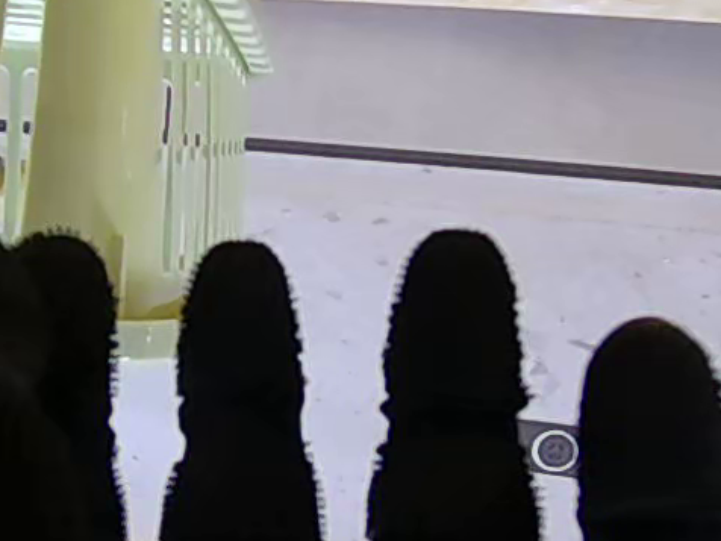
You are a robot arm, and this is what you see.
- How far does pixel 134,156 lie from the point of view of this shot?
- 25.4 cm
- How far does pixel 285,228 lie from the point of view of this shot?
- 55.8 cm
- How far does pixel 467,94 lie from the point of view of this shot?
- 54.1 cm
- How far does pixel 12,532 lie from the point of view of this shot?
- 6.1 cm
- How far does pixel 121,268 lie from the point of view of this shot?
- 24.6 cm
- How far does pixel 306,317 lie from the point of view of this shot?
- 56.1 cm
